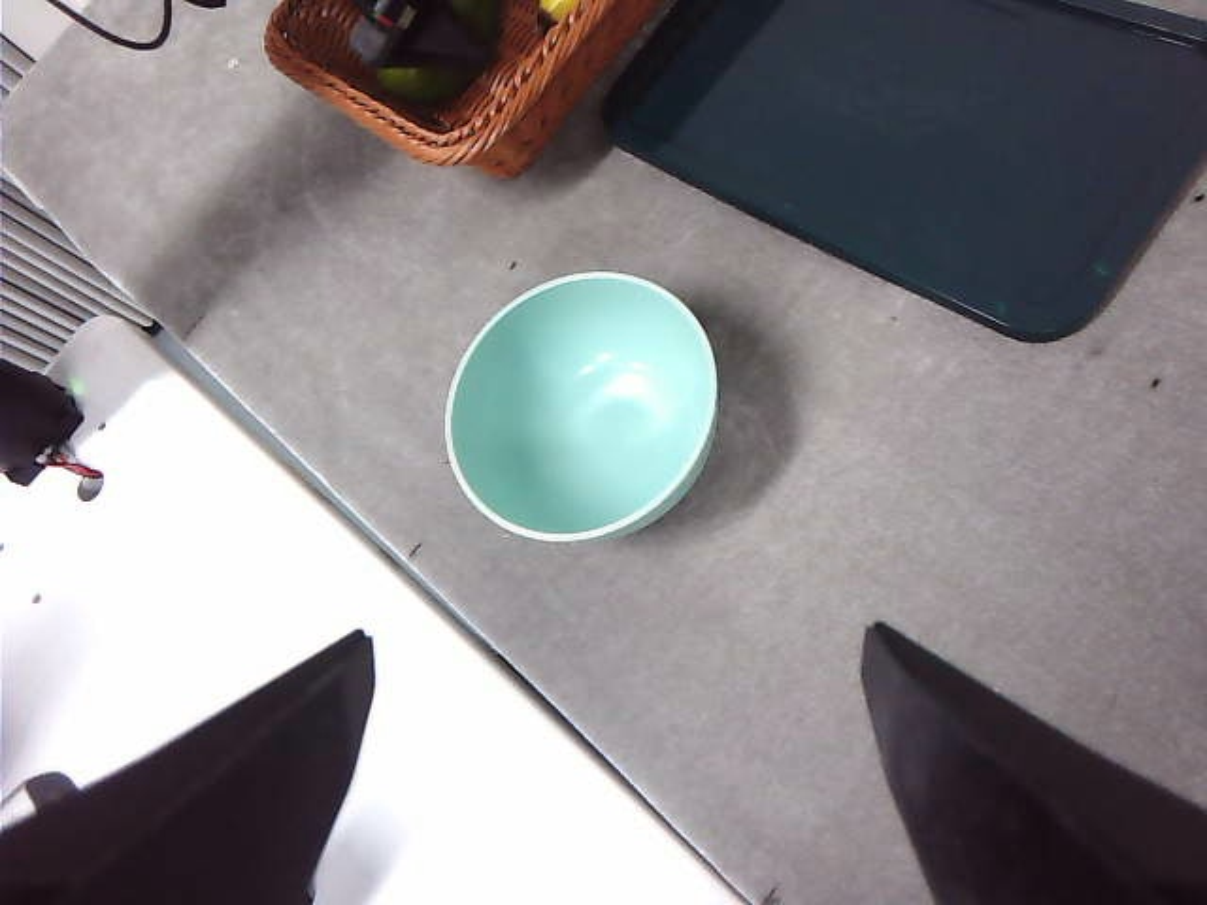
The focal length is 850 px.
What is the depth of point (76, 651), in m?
0.469
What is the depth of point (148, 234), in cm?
55.8
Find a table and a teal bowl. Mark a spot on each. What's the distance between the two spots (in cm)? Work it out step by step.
Table: at (908, 508), depth ≈ 35.0 cm
Teal bowl: at (581, 408), depth ≈ 40.4 cm
Offset across the image ≈ 14.3 cm
Depth offset = 40.4 - 35.0 = 5.4 cm
Total distance = √(offset across the image² + depth offset²) = √(14.3² + 5.4²) = 15.3 cm
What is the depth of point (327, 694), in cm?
10.4
